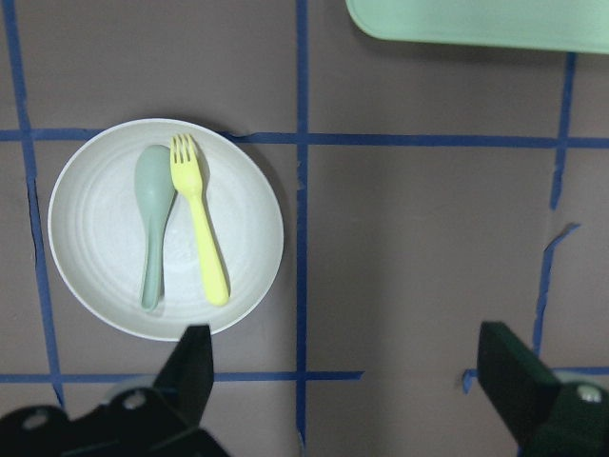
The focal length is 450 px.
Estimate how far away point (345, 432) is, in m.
0.468
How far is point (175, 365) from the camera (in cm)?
11.7
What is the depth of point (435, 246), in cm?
42.7
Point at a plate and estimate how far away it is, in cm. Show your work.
Location: (96, 228)
Edge pixels: (49, 229), (283, 229)
Span in pixels = 283 - 49 = 234 px
True span: about 20.1 cm
Depth = focal length * true span / span in pixels = 450 * 20.1 / 234 = 38.7 cm
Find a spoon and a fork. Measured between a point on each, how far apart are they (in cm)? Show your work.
Spoon: pixel (155, 192), depth: about 38.5 cm
Fork: pixel (186, 178), depth: about 37.9 cm
Gap across the image: about 3.1 cm
Depth gap = 38.5 - 37.9 = 0.6 cm
Straight-line distance = sqrt(gap across the image^2 + depth gap^2) = sqrt(3.1^2 + 0.6^2) = 3.2 cm
